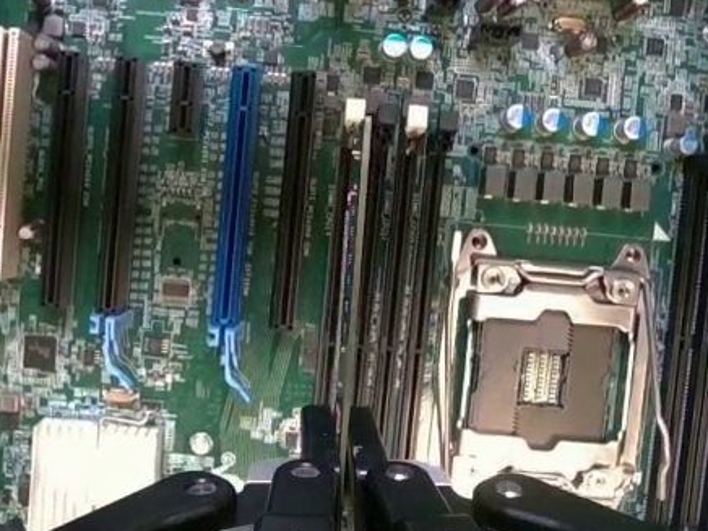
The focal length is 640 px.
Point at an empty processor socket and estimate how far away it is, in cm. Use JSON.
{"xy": [549, 369], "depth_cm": 23.1}
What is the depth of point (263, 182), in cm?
23.0
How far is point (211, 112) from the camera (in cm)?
23.0
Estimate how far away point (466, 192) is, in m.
0.230
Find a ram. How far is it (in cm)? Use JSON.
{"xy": [354, 254], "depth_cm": 22.7}
